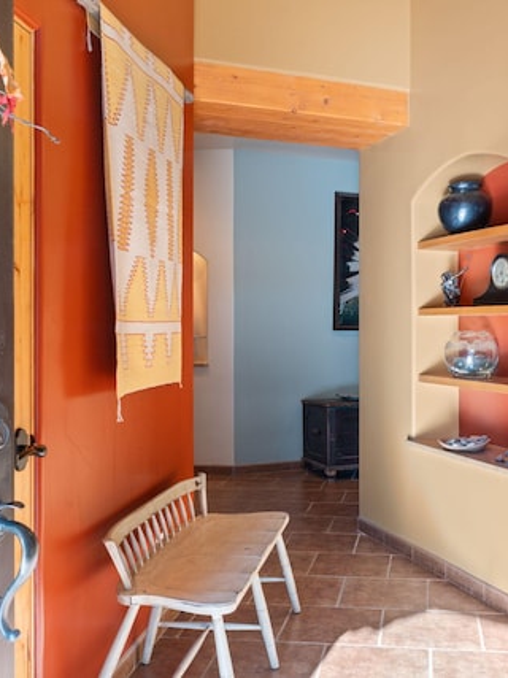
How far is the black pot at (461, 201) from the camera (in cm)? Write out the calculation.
Endpoints: (464, 175), (464, 232)
Physical size ≈ 29.9 cm
Size in the image = 232 - 175 = 57 px
Focal length ≈ 650 px
Distance from the camera = focal length × physical size / size in the image = 650 × 29.9 / 57 = 341.0 cm
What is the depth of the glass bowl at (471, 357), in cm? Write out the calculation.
Endpoints: (443, 353), (499, 353)
Physical size ≈ 29.3 cm
Size in the image = 499 - 443 = 56 px
Distance from the camera = focal length × physical size / size in the image = 650 × 29.3 / 56 = 340.1 cm
